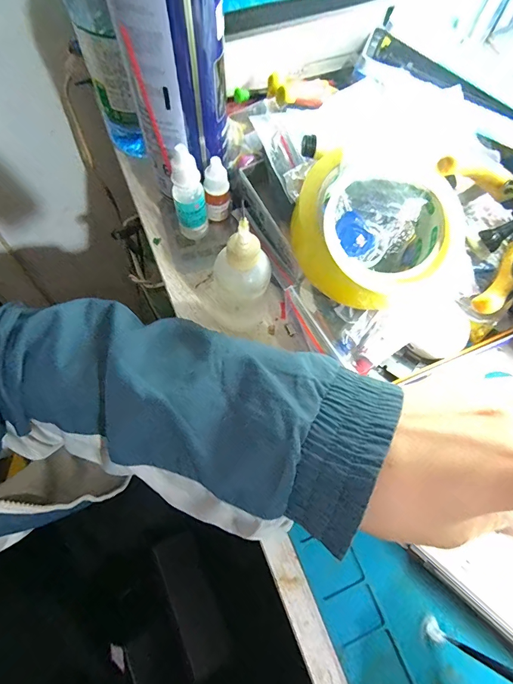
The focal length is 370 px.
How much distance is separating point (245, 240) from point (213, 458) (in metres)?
0.112

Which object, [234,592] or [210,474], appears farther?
[234,592]

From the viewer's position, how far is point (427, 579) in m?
0.222

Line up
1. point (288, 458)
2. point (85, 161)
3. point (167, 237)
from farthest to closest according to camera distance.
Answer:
1. point (85, 161)
2. point (167, 237)
3. point (288, 458)

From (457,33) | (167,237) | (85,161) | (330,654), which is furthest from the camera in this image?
(85,161)

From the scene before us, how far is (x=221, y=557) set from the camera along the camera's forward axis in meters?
0.420

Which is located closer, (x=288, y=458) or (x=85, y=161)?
(x=288, y=458)

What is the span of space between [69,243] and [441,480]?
61.4cm

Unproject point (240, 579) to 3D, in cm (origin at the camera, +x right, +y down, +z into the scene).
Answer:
(-1.7, 26.1, 41.3)

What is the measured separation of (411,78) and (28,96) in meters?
0.392

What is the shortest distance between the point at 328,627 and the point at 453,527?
3.91 inches

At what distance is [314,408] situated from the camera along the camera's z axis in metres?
0.172

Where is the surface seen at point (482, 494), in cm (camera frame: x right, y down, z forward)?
(9.9, 6.7, 16.4)

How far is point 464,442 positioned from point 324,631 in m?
0.137

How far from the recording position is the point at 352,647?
0.684 ft

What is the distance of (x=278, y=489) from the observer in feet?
0.530

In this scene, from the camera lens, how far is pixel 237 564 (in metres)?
0.420

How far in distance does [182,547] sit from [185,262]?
316 mm

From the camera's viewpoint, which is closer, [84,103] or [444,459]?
[444,459]

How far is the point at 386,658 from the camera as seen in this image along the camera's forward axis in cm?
20.7

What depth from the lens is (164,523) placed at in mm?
423

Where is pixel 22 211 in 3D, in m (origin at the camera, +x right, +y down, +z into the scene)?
(-0.318, -0.177, 0.509)

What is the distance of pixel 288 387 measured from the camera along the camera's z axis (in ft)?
0.583
